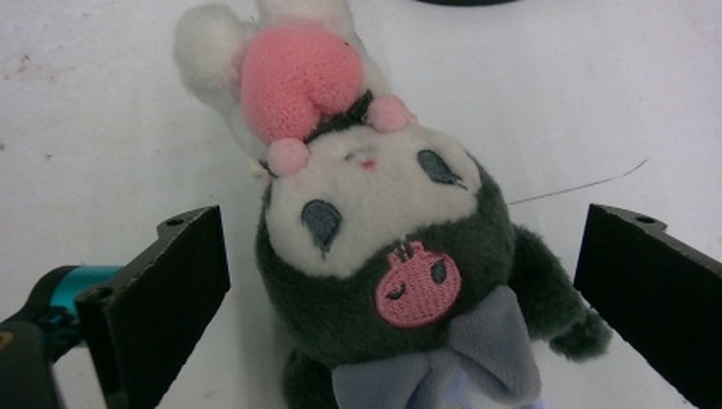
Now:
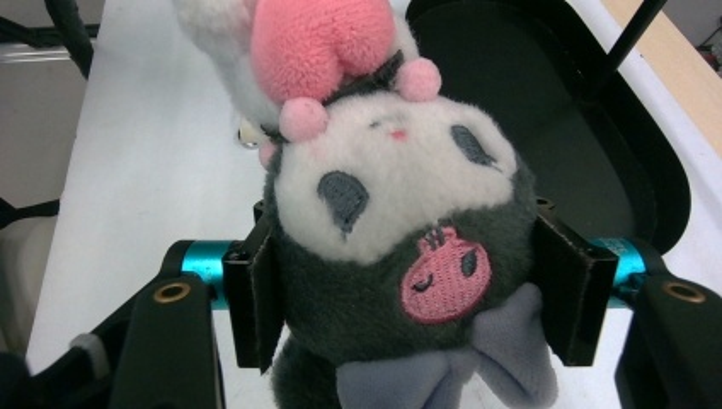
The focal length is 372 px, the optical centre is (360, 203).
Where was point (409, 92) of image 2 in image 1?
moved
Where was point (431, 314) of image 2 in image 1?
moved
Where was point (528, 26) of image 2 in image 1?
out of view
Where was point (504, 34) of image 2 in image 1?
out of view
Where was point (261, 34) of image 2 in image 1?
moved
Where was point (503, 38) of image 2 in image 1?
out of view
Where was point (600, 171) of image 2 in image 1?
out of view
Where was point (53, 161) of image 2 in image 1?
out of view
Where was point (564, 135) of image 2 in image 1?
out of view
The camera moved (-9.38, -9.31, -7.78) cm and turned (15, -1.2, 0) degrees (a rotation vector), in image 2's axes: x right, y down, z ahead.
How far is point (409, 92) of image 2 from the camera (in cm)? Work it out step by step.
Match in image 1: it moved, so can't triangulate
Depth ≈ 6.5 cm
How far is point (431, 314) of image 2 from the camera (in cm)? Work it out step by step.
Match in image 1: it moved, so can't triangulate
Depth ≈ 5.8 cm
